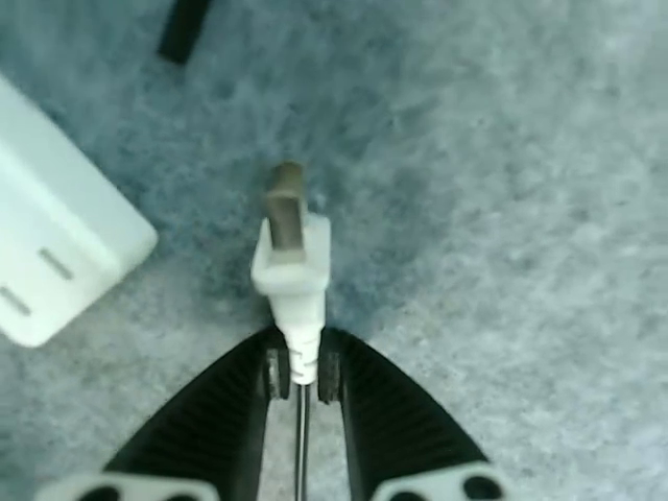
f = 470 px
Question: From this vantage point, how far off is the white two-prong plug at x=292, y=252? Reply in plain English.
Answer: I'd say 0.088 m.

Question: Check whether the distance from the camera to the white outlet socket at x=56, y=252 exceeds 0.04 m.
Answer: yes

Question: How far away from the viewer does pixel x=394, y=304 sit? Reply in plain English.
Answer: I'd say 0.114 m.

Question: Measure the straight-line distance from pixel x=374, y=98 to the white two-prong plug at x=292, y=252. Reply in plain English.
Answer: Best guess: 0.036 m.

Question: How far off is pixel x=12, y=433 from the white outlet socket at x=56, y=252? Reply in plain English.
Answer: About 0.071 m apart.

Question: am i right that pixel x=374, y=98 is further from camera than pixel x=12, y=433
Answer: no

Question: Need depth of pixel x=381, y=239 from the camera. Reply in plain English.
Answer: Its depth is about 0.108 m.

